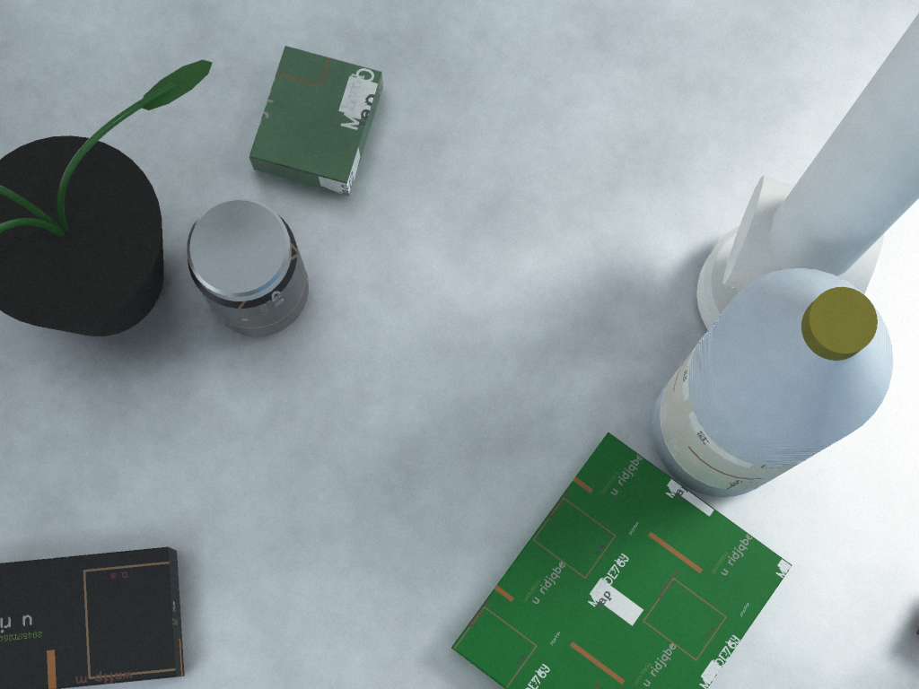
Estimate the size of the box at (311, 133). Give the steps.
Real size: about 8.3 cm
Endpoints: (297, 181), (335, 59)
Size in the image = sqrt((335 - 297)^2 + (181 - 59)^2) = 128 px
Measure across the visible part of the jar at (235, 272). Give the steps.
Real size: about 6.2 cm
Endpoints: (200, 291), (295, 243)
Size in the image = sqrt((295 - 200)^2 + (291 - 243)^2) = 106 px
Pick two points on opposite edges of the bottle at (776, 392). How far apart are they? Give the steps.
Real size: about 8.0 cm
Endpoints: (711, 327), (829, 445)
Size in the image = sqrt((829 - 711)^2 + (445 - 327)^2) = 167 px
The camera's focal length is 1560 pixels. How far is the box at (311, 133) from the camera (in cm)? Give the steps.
Depth = focal length * real size / size in the image = 1560 * 8.3 / 128 = 101.2 cm
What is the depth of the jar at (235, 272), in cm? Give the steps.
Depth = focal length * real size / size in the image = 1560 * 6.2 / 106 = 91.2 cm
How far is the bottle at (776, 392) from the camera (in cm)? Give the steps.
Depth = focal length * real size / size in the image = 1560 * 8.0 / 167 = 74.7 cm
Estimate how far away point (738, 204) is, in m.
1.017
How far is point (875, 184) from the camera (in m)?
0.700
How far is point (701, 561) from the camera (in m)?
0.942
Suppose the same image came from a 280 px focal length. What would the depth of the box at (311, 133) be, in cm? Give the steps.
Depth = focal length * real size / size in the image = 280 * 8.3 / 128 = 18.2 cm
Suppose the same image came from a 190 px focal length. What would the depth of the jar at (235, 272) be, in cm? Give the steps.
Depth = focal length * real size / size in the image = 190 * 6.2 / 106 = 11.1 cm
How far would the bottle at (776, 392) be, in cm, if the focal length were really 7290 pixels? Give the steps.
Depth = focal length * real size / size in the image = 7290 * 8.0 / 167 = 349.2 cm
